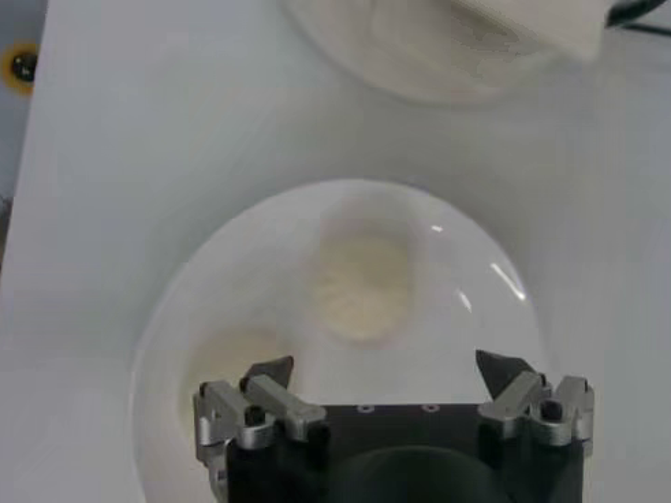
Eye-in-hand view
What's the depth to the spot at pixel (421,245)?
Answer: 34.9 cm, roughly.
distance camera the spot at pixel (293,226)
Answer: The spot at pixel (293,226) sits about 32.2 cm away.
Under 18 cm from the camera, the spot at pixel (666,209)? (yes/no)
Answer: No
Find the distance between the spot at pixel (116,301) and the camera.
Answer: It's 31.6 cm away.
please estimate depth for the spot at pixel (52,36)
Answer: I'd estimate 31.5 cm.
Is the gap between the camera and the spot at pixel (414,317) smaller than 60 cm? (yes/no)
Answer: Yes
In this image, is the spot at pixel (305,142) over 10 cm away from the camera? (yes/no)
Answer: Yes
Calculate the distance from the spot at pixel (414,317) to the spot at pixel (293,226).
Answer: 12.3 cm
